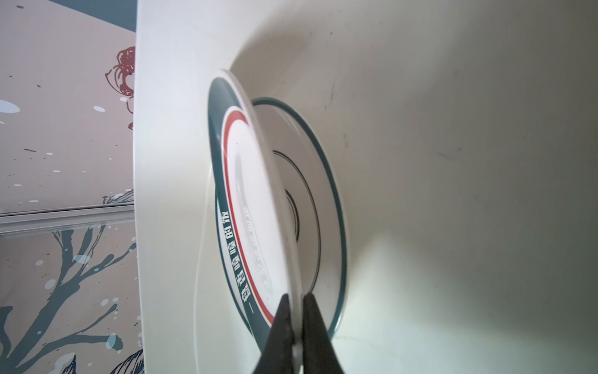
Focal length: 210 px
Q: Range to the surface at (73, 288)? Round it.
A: 50 centimetres
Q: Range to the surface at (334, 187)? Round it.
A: 12 centimetres
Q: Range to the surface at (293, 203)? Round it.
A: 14 centimetres
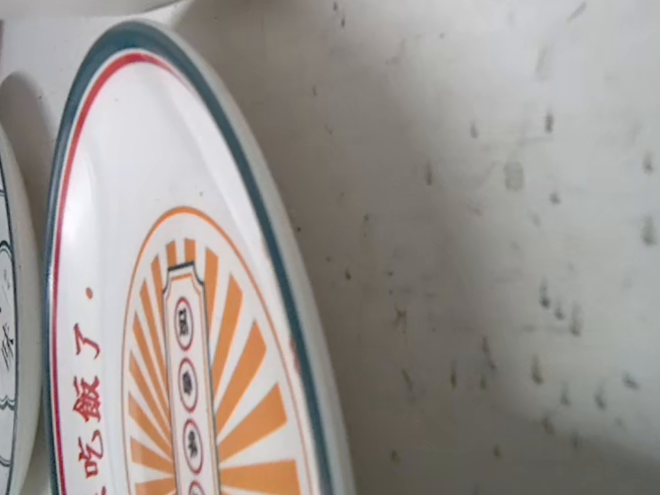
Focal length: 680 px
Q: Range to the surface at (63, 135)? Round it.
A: 20 centimetres
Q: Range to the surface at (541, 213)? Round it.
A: 9 centimetres
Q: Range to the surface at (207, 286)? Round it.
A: 15 centimetres
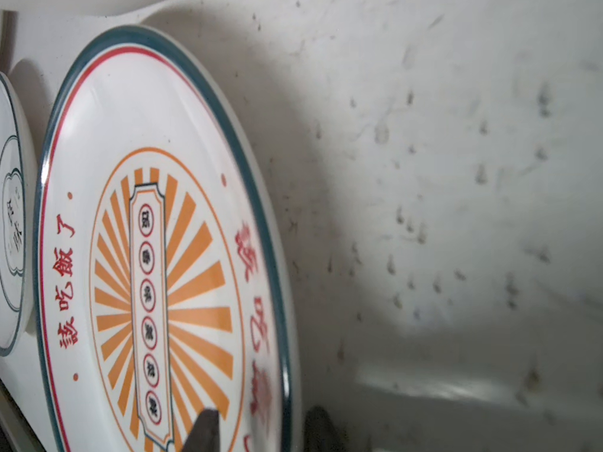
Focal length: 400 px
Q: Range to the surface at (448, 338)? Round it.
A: 8 centimetres
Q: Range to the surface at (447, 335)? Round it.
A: 8 centimetres
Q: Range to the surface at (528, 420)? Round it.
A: 7 centimetres
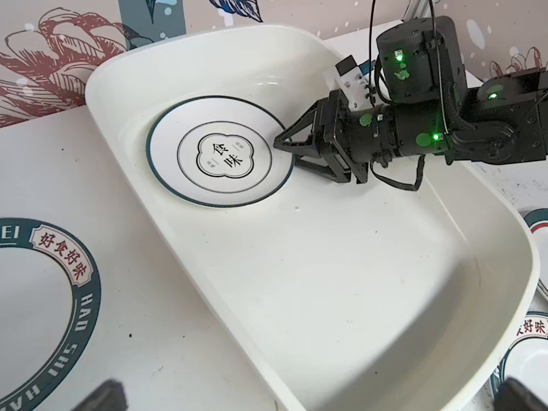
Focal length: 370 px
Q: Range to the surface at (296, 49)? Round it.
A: 54 centimetres
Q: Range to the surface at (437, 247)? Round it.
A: 46 centimetres
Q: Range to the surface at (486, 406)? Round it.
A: 36 centimetres
